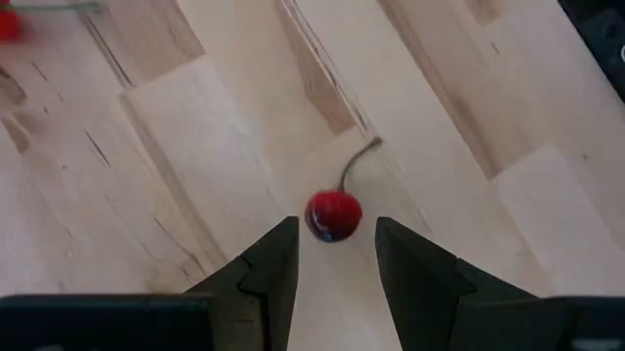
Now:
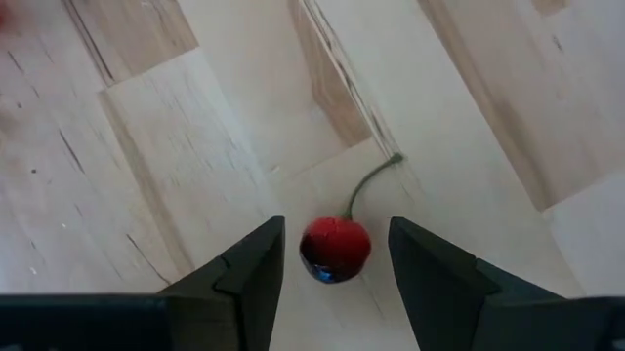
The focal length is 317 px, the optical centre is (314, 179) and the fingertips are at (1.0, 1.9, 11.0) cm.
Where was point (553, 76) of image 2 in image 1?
[493, 73]
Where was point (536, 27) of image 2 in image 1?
[478, 35]
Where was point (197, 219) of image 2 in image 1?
[215, 203]
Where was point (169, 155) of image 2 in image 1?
[186, 149]
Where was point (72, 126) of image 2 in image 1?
[97, 126]
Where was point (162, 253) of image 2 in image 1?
[186, 231]
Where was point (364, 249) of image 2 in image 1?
[357, 214]
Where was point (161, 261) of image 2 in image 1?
[185, 238]
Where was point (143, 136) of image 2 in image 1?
[161, 132]
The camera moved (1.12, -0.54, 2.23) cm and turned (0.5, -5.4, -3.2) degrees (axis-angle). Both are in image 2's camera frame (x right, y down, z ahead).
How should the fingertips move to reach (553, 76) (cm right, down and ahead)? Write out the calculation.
In image 1: (493, 73)
Lens distortion: small, but the point shifts too little to triangulate reliably
Estimated depth ≈ 11.5 cm
Right of the camera = (x − centre x) × depth ÷ focal length = (553 − 314) × 11.5 ÷ 317 = 8.7 cm
Down from the camera = (y − centre y) × depth ÷ focal length = (76 − 179) × 11.5 ÷ 317 = -3.7 cm
Offset = (right, down, depth) − fingertips = (8.7, -3.7, 11.5) − (1.0, 1.9, 11.0) = (7.7, -5.6, 0.5) cm
Between the fingers? no
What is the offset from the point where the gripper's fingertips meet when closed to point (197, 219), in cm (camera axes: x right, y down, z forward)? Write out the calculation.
In image 1: (215, 203)
Lens distortion: small
Without the rotation = (215, 203) rotated by (-0.5, 5.4, 3.2) degrees = (246, 201)
Shift in x = 246 − 197 = 49 px
Pixels from centre = 246 − 314 = -68 px
Depth = (focal length × move right − pixels from centre × move ahead) ÷ shift = (317 × 1.12 − (-68) × 2.23) ÷ 49 = (355.04 − (-151.64)) ÷ 49 = 506.68 ÷ 49 = 10.3 cm
Right of the camera = (x − centre x) × depth ÷ focal length = (197 − 314) × 10.3 ÷ 317 = -3.8 cm
Down from the camera = (y − centre y) × depth ÷ focal length = (219 − 179) × 10.3 ÷ 317 = 1.3 cm
Offset = (right, down, depth) − fingertips = (-3.8, 1.3, 10.3) − (1.0, 1.9, 11.0) = (-4.8, -0.6, -0.7) cm
Between the fingers? maybe
